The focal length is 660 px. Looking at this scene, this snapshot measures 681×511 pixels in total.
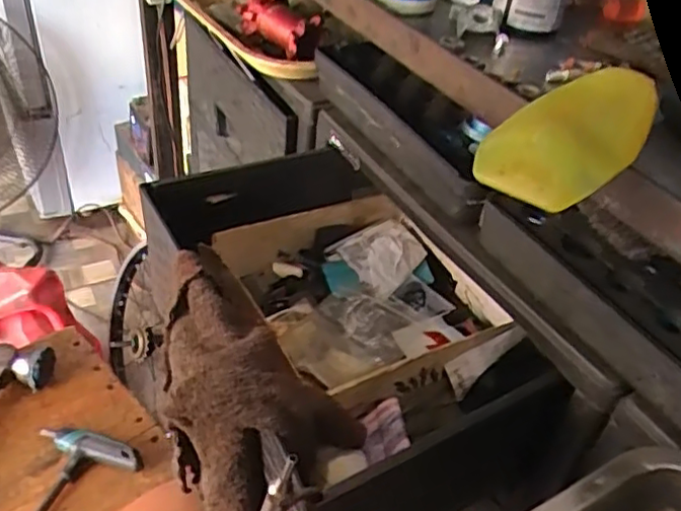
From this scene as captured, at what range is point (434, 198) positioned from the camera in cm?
49.2

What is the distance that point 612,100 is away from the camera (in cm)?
32.4

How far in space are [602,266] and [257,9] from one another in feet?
1.43

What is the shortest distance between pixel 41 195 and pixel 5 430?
0.99 metres

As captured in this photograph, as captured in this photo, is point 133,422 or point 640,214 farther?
point 133,422

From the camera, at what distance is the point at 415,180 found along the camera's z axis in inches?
20.25

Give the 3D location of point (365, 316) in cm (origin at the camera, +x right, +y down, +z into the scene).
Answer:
(2.2, 5.4, 57.9)

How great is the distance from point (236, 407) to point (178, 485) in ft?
0.61

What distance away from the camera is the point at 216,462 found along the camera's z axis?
40.8cm

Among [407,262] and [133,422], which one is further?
[133,422]

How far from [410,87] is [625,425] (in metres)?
0.34

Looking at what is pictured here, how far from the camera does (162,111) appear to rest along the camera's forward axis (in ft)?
4.15

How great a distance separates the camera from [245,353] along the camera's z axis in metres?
0.39

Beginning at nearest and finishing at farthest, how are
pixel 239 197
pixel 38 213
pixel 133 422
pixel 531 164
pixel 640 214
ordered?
1. pixel 531 164
2. pixel 640 214
3. pixel 239 197
4. pixel 133 422
5. pixel 38 213

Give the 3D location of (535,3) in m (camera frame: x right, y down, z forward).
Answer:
(0.135, -0.174, 0.458)

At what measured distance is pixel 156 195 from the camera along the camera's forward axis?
546mm

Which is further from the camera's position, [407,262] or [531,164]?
[407,262]

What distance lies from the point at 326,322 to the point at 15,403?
440 mm

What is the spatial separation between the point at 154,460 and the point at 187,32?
0.62m

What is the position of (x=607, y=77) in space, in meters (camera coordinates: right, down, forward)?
(0.135, -0.090, 0.335)

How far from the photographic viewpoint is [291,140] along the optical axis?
666 mm

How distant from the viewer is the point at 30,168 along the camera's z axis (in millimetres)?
1507

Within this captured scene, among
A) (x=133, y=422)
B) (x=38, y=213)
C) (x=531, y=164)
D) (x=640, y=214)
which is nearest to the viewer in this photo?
(x=531, y=164)
